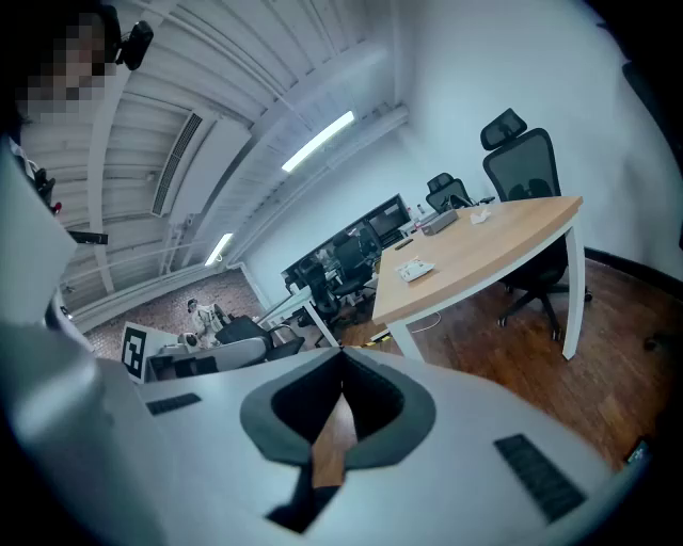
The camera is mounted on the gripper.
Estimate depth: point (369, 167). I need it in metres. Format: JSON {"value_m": 3.07}
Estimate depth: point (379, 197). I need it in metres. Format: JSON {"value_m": 3.20}
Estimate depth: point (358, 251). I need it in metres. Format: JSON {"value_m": 2.35}
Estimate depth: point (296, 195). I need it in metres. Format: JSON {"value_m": 3.02}
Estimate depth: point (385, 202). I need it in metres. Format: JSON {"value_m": 3.18}
